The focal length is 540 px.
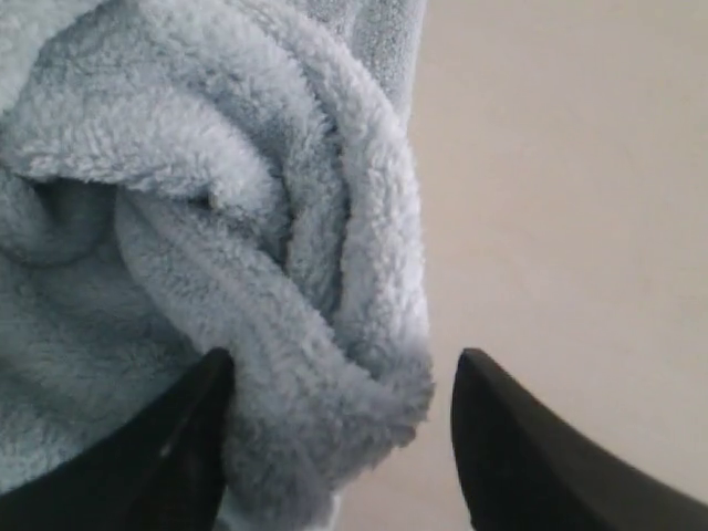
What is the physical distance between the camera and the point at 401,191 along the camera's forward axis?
11.5 cm

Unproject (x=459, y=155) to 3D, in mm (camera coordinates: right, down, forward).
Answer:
(37, -30, 189)

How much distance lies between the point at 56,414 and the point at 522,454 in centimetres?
10.1

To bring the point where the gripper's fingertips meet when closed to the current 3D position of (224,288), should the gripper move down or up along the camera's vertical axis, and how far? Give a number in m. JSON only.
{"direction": "up", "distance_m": 0.022}

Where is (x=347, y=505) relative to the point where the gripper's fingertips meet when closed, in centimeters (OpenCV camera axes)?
(-0.1, 3.9, 2.9)

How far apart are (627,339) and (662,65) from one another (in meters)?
0.11

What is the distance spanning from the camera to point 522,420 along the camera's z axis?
8.6 cm

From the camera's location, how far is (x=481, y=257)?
0.18 metres

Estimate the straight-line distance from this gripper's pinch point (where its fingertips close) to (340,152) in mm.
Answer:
52

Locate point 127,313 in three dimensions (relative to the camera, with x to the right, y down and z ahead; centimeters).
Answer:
(-5.4, 1.7, 13.1)

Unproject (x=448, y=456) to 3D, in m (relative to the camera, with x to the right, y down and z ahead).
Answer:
(0.027, 0.061, 0.156)

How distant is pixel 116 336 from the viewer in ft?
0.43

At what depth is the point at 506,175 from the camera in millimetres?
188

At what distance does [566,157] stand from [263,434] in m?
0.14

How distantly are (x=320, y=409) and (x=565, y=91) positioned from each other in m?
0.16

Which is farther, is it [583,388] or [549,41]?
[549,41]

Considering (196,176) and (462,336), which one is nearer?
(196,176)

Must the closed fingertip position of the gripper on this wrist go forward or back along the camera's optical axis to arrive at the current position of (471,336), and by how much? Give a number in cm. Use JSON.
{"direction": "forward", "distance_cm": 4.7}

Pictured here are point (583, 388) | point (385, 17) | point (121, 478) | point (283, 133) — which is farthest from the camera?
point (385, 17)

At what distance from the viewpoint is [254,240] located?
121 mm

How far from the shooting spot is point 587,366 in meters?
0.17

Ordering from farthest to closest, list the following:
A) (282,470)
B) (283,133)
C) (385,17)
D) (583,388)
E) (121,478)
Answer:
(385,17) → (583,388) → (283,133) → (282,470) → (121,478)

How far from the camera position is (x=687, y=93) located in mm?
207

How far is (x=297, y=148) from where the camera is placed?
0.399ft

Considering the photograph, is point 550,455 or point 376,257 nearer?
point 550,455

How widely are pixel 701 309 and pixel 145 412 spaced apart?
6.78 inches

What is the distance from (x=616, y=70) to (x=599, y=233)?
0.07 metres
